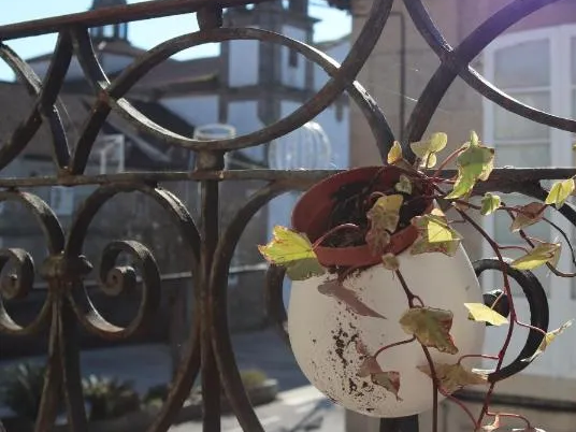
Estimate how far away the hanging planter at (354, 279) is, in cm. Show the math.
Edges: (320, 180), (431, 407)
Actual span ≈ 24.4 cm
Apparent span = √((431 - 320)² + (407 - 180)²) = 253 px
Focal length ≈ 780 px
Distance = focal length · actual span / apparent span = 780 · 24.4 / 253 = 75.2 cm
